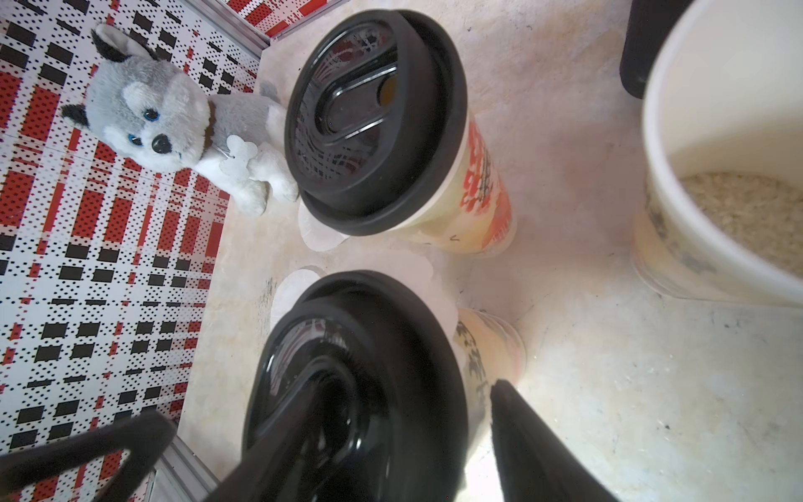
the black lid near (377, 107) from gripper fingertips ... 98 millimeters
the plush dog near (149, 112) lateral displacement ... left by 274 millimeters
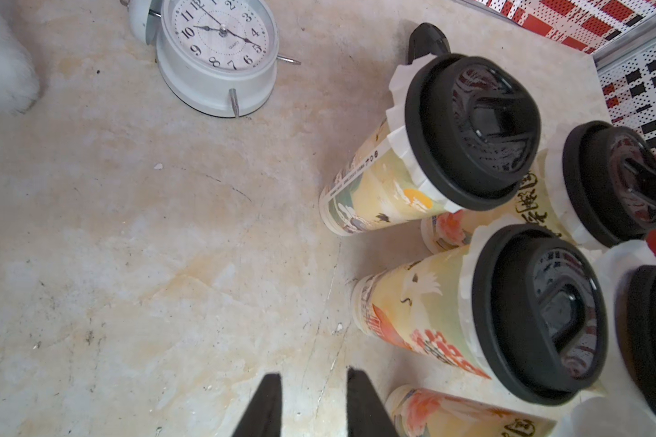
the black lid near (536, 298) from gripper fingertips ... 117 millimeters
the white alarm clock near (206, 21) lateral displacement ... left by 97 millimeters
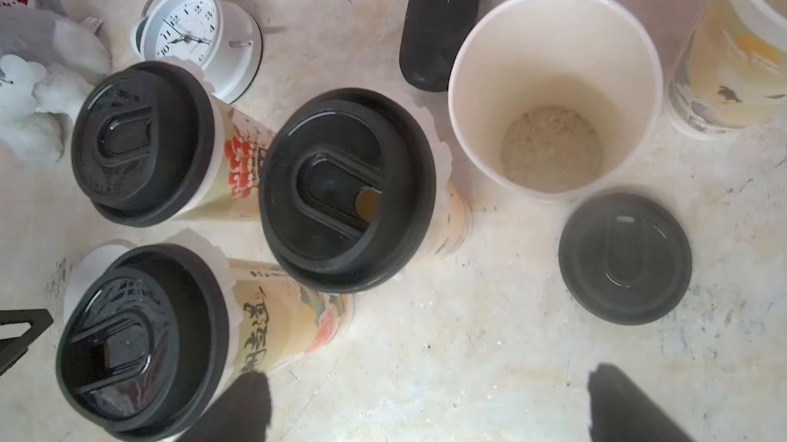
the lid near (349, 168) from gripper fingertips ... 105 millimeters
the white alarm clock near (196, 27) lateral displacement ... left by 241 millimeters
